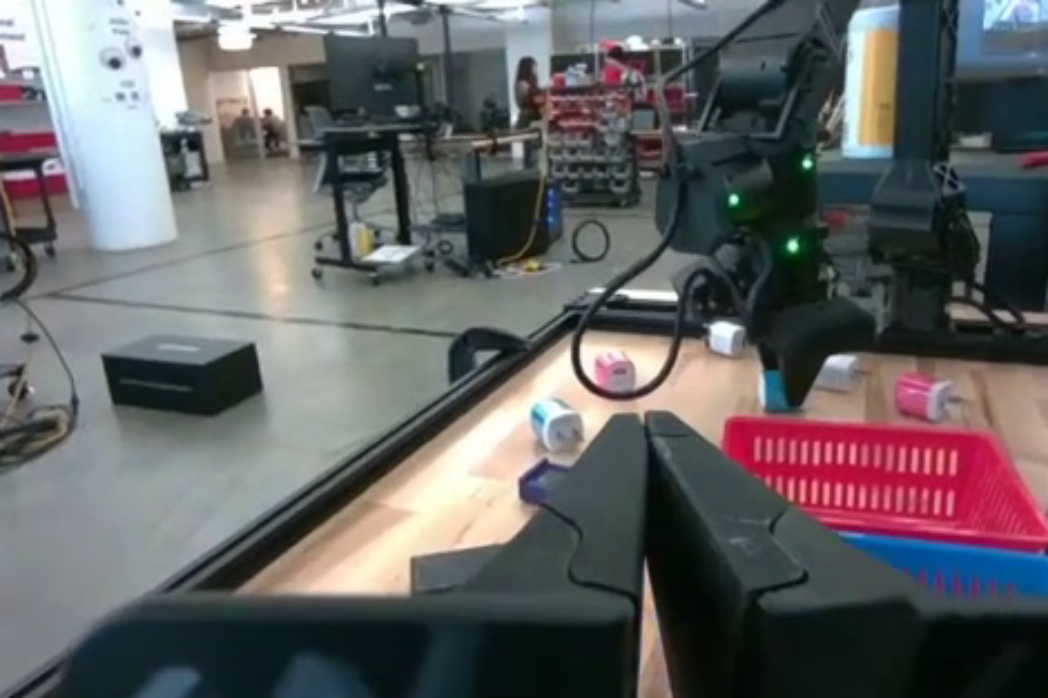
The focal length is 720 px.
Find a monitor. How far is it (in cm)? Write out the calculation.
Position in the image: (375, 85)
Endpoints: (328, 76), (418, 76)
Span in pixels = 418 - 328 = 90 px
Real span ≈ 46.4 cm
Distance = focal length * real span / span in pixels = 720 * 46.4 / 90 = 371.2 cm
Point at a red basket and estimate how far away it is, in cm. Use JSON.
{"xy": [886, 478], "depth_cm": 43.6}
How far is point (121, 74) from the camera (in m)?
4.751
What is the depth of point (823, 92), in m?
0.488
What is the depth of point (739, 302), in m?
0.524
